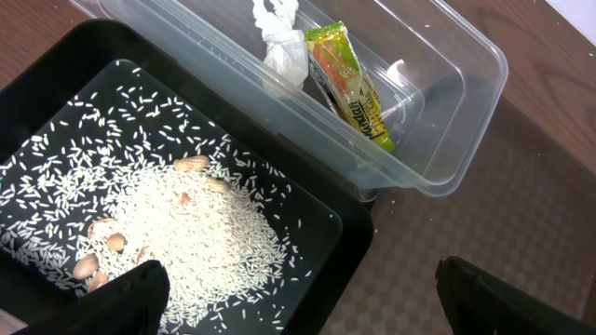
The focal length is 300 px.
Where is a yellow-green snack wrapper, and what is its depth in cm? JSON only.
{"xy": [345, 78], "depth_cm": 27.7}
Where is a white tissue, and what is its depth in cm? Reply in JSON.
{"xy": [286, 60], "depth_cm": 25.2}
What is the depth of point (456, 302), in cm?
7.7
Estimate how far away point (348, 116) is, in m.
0.279
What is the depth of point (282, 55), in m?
0.253
